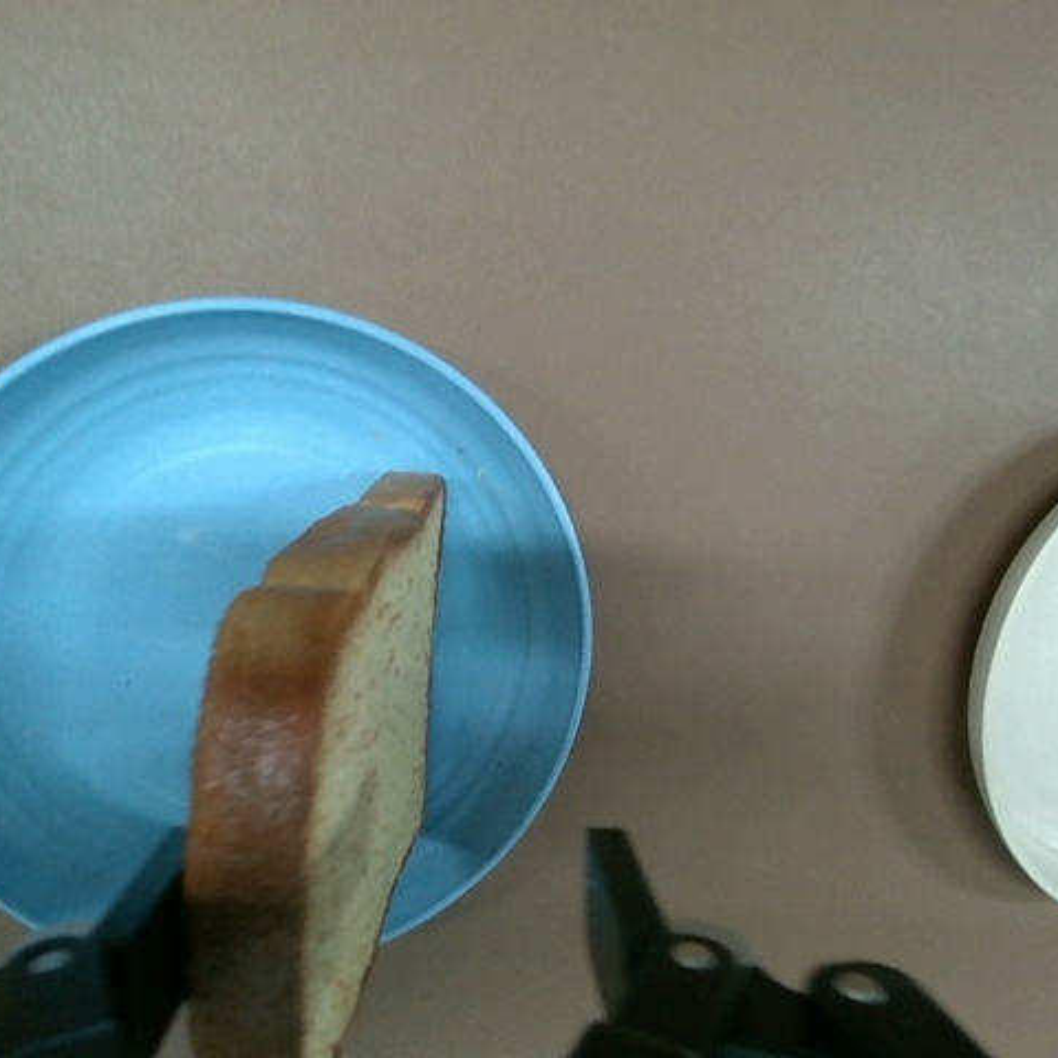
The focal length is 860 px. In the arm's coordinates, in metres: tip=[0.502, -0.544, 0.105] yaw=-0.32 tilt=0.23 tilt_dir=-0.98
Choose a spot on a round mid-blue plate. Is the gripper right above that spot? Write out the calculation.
Round mid-blue plate: at (7, 640)
Where the gripper would land: (396, 853)
Offset right in the image ≈ -0.100 m
Offset up in the image ≈ 0.018 m
Image right, in the arm's axes = (cos(yaw), sin(yaw)) = (cos(-0.32), sin(-0.32)) = (0.949, -0.315)
Image up, in the arm's axes = (-sin(yaw), cos(yaw)) = (0.315, 0.949)
Move = offset right × image right + offset up × image up = -0.100 × (0.949, -0.315) + 0.018 × (0.315, 0.949) = (-0.089, 0.049) m
New position = tip + move = (0.502, -0.544) + (-0.089, 0.049) = (0.413, -0.495) m
Length of the move = √((-0.089)² + 0.049²) = 0.102 m
Lined up (within 0.02 m)? 0.102 ≥ 0.02, so no
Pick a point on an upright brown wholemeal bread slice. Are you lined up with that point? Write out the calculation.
Upright brown wholemeal bread slice: at (318, 772)
Where the gripper would land: (396, 853)
Offset right in the image ≈ -0.014 m
Offset up in the image ≈ 0.043 m
Image right, in the arm's axes = (cos(yaw), sin(yaw)) = (cos(-0.32), sin(-0.32)) = (0.949, -0.315)
Image up, in the arm's axes = (-sin(yaw), cos(yaw)) = (0.315, 0.949)
Move = offset right × image right + offset up × image up = -0.014 × (0.949, -0.315) + 0.043 × (0.315, 0.949) = (0.000, 0.045) m
New position = tip + move = (0.502, -0.544) + (0.000, 0.045) = (0.502, -0.499) m
Length of the move = √(0.000² + 0.045²) = 0.045 m
Lined up (within 0.02 m)? 0.045 ≥ 0.02, so no
